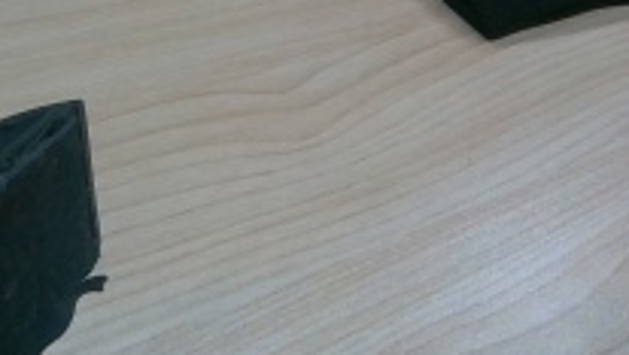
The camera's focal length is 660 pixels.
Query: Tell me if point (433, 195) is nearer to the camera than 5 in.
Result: nope
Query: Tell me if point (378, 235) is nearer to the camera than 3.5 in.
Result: nope
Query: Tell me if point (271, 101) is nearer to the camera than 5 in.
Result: nope
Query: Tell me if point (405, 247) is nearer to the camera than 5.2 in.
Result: nope
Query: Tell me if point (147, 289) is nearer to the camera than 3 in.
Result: nope
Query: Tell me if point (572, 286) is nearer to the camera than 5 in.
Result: nope
